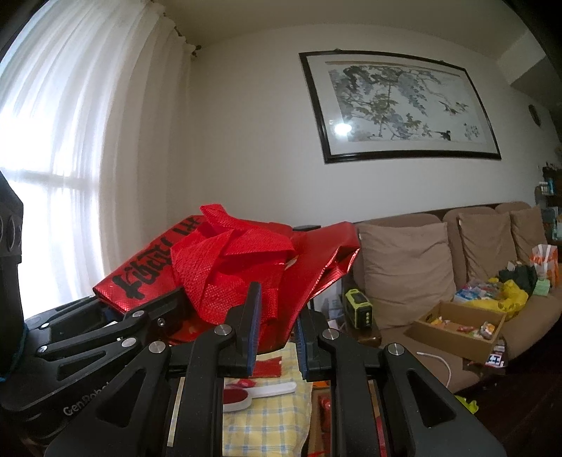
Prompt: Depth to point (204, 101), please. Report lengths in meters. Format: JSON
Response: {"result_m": 1.34}

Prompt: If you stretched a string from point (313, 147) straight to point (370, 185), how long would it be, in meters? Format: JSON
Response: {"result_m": 0.43}

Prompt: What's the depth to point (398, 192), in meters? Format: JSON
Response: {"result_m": 1.21}

